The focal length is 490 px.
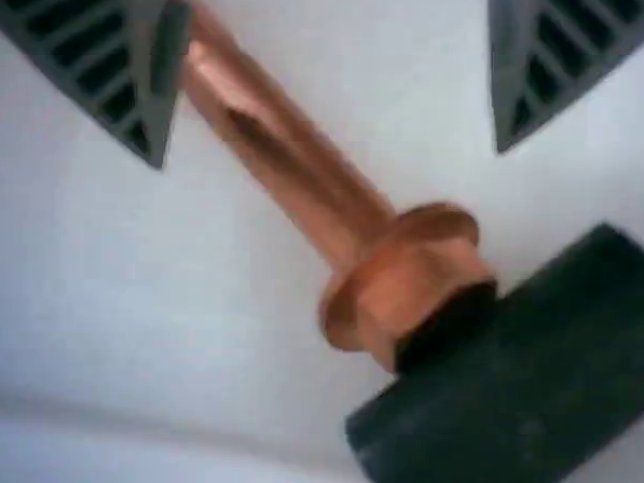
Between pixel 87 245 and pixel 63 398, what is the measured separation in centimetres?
5.0

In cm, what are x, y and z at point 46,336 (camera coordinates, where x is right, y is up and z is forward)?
(-8.2, -2.9, 14.6)

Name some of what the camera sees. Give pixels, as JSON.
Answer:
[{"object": "black sleeve", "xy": [520, 385]}, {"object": "copper bolt", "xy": [287, 159]}]

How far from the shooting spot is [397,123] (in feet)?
0.467

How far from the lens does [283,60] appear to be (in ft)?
0.445

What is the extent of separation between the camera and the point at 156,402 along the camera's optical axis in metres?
0.154

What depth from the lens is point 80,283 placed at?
0.144m

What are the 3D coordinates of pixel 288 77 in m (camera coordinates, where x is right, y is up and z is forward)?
(-0.009, 0.046, 0.137)

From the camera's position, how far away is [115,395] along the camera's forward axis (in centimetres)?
15.3

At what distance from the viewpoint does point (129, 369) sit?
0.496ft

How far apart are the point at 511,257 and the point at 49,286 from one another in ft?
0.462

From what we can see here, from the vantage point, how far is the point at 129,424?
0.155 meters

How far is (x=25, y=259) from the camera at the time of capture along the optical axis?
0.141m

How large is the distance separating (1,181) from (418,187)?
0.387ft
